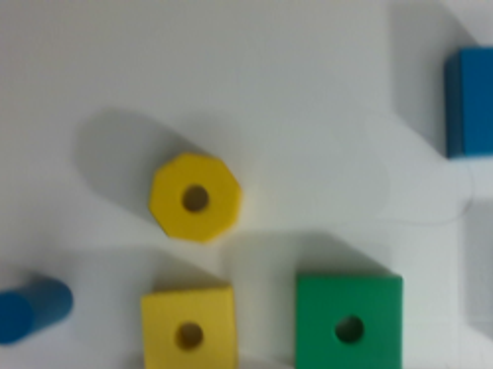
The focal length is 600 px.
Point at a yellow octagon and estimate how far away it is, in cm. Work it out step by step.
Location: (196, 192)
Endpoints: (153, 190), (239, 205)
Apparent span = sqrt((239 - 153)^2 + (205 - 190)^2) = 87 px
Real span: about 4.8 cm
Depth = focal length * real span / apparent span = 600 * 4.8 / 87 = 33.1 cm
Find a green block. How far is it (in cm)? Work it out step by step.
Location: (357, 310)
Endpoints: (296, 327), (401, 327)
Apparent span = 401 - 296 = 105 px
Real span: about 5.8 cm
Depth = focal length * real span / apparent span = 600 * 5.8 / 105 = 33.1 cm
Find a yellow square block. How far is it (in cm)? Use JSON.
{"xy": [190, 326], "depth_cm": 36.1}
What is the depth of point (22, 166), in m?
0.364
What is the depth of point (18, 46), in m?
0.361
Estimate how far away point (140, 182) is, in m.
0.364
